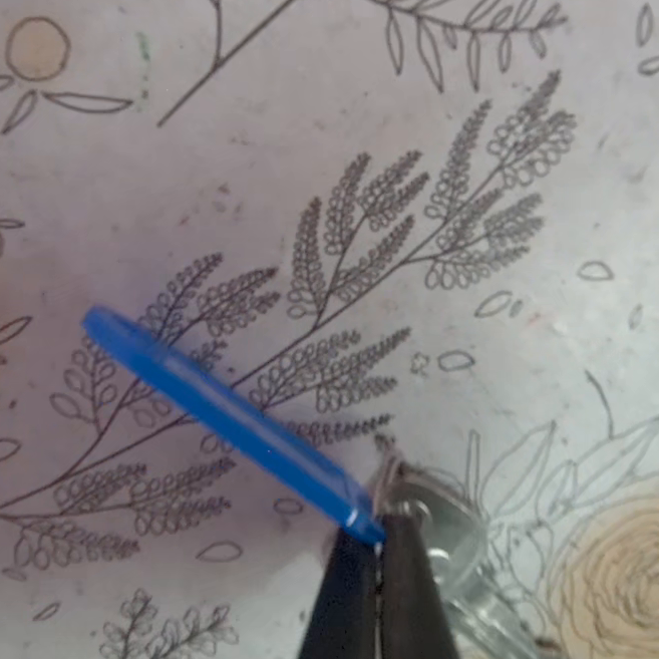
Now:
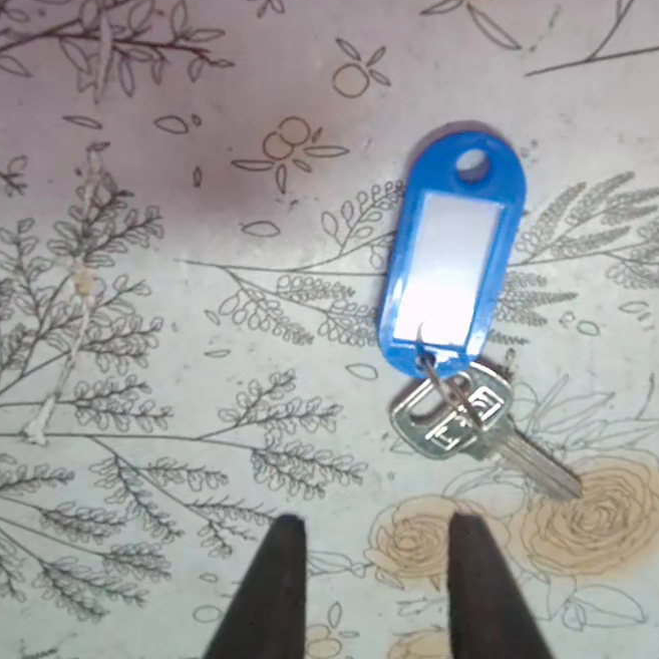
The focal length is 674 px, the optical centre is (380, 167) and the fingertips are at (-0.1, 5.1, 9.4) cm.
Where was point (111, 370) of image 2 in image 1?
out of view
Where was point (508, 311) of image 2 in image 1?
[338, 394]
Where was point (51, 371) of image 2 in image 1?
out of view
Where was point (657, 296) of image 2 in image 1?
[513, 275]
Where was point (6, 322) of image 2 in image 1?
out of view
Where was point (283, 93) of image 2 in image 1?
out of view
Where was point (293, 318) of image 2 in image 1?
[100, 531]
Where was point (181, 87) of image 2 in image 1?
out of view
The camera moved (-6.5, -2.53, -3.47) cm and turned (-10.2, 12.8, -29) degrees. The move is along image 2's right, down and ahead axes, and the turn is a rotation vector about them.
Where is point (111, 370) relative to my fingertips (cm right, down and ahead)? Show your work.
Match in image 1: out of view, so can't triangulate
Depth ≈ 13.1 cm
Right of the camera ≈ -5.2 cm
Down from the camera ≈ 3.7 cm
From the fingertips = (right, down, depth) - fingertips = (-5.2, 3.7, 13.1) - (-0.1, 5.1, 9.4) = (-5.1, -1.4, 3.7) cm
Is that point where the fingertips would close? no
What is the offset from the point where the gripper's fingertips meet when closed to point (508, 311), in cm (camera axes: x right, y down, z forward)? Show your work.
Match in image 1: (338, 394)
Lens distortion: small
With the camera's turn undone = (338, 394) rotated by (10.2, -12.8, 29) degrees = (114, 193)
Shift in x = 114 - 508 = -394 px
Pixels from centre = 114 - 380 = -266 px
Depth = (focal length · move right - pixels from centre · move ahead) / shift = (674 · (-6.5) - (-266) · (-3.47)) / (-394) = (-4381 - 923.02) / (-394) = -5304.02 / (-394) = 13.5 cm
Right of the camera ≈ 2.6 cm
Down from the camera ≈ 2.7 cm
From the fingertips = (right, down, depth) - fingertips = (2.6, 2.7, 13.5) - (-0.1, 5.1, 9.4) = (2.7, -2.4, 4.1) cm
Is that point where the fingertips would close? no
